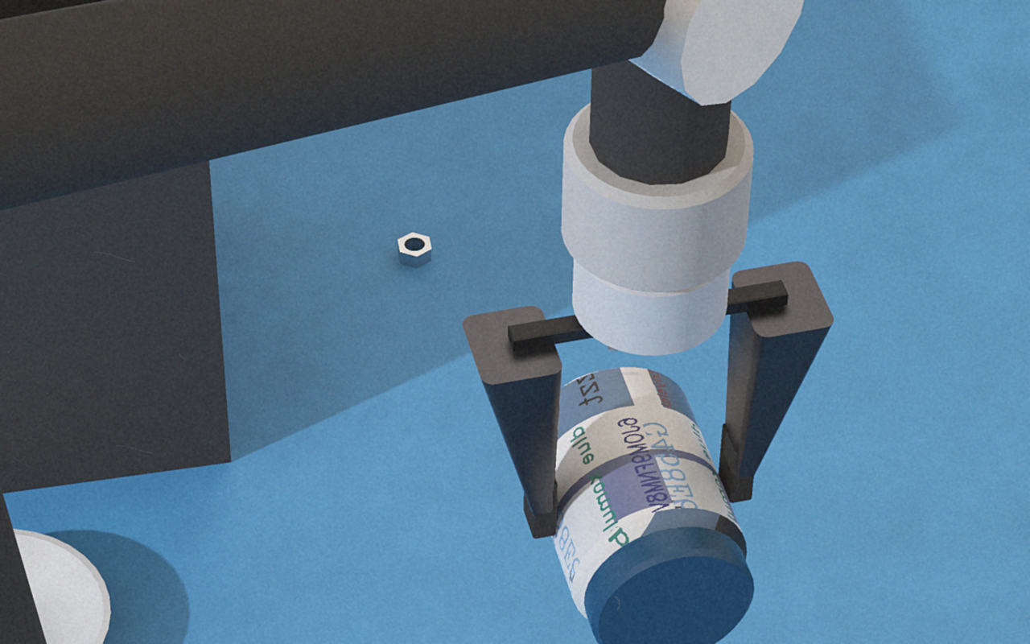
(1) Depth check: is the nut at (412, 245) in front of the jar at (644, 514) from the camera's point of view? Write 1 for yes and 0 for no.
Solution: 0
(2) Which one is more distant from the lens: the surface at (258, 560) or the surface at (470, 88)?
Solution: The surface at (258, 560).
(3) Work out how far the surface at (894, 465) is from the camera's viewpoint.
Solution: About 136 centimetres.
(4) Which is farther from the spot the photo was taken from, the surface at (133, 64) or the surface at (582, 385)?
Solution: The surface at (582, 385).
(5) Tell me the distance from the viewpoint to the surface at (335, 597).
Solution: About 129 centimetres.
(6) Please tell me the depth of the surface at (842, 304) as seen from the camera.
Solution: About 144 centimetres.
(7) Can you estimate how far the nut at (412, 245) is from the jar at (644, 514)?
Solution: About 43 centimetres.
